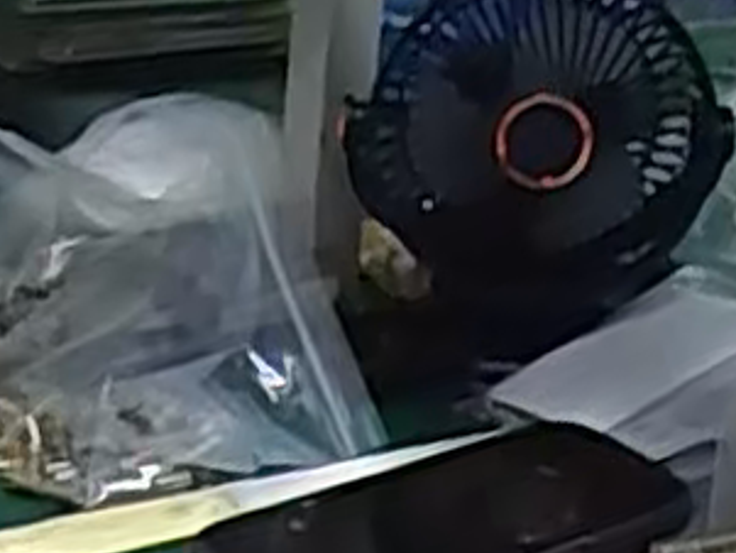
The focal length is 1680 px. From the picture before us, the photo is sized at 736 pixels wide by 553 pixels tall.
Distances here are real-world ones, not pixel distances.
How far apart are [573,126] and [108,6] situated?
75.5cm

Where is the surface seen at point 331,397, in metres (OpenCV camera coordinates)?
(-0.015, 0.048, 0.678)

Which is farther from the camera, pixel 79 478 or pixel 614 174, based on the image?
pixel 614 174

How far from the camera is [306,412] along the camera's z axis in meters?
0.663

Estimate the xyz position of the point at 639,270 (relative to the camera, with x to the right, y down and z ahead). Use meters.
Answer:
(0.121, -0.003, 0.751)

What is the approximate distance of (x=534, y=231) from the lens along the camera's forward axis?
0.752 metres

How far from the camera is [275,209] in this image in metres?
0.793

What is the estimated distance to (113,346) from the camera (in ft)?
2.096

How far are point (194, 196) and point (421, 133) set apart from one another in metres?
0.118

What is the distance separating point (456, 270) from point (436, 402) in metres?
0.068

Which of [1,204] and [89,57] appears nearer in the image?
[1,204]

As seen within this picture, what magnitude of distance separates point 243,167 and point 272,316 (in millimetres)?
76

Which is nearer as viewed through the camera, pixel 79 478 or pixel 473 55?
pixel 79 478

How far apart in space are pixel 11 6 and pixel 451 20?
28.09 inches

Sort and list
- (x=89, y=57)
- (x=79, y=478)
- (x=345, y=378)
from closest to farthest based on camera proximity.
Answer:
1. (x=79, y=478)
2. (x=345, y=378)
3. (x=89, y=57)

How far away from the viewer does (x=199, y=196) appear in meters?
0.773

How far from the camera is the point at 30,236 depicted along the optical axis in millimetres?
742

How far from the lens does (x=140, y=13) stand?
139.1cm

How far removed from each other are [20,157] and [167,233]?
0.087m

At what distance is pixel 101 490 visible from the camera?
2.018 feet

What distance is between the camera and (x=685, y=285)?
2.482 feet

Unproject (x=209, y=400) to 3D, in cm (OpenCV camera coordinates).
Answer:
(-6.1, 4.7, 64.7)

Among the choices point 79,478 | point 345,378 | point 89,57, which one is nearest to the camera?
point 79,478
